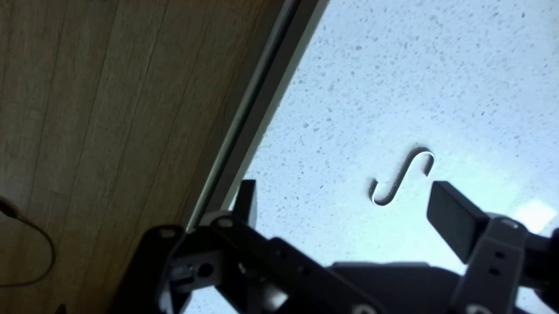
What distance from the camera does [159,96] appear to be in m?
1.171

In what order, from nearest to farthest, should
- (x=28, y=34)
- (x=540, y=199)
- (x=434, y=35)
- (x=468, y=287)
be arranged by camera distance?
(x=468, y=287), (x=434, y=35), (x=540, y=199), (x=28, y=34)

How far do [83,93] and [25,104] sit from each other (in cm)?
20.5

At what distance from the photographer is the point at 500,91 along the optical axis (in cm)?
28.6

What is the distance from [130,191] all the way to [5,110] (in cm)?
49.9

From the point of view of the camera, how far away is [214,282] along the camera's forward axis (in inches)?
4.56

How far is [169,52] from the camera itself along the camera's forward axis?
3.626 feet

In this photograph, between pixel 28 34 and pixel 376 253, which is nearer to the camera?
pixel 376 253

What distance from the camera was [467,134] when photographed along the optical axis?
0.985 ft

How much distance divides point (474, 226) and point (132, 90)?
48.12 inches

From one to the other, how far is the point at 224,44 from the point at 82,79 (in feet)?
1.656

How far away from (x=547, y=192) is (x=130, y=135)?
123.7cm

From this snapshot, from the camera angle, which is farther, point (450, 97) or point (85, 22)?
point (85, 22)

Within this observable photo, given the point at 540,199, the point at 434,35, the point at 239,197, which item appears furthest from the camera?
the point at 540,199

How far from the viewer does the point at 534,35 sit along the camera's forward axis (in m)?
0.269

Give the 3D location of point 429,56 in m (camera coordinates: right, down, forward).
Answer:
(0.121, -0.083, 0.264)

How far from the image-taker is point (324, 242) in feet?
1.121

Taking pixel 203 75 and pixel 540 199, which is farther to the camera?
pixel 203 75

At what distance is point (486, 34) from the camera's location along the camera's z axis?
0.262 m

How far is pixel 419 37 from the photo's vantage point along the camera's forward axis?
255 millimetres

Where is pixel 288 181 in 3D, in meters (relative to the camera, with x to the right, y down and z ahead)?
(0.006, 0.022, 0.301)

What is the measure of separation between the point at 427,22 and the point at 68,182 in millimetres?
1417

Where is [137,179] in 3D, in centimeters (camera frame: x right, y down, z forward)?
(-59.0, 8.9, 130.9)
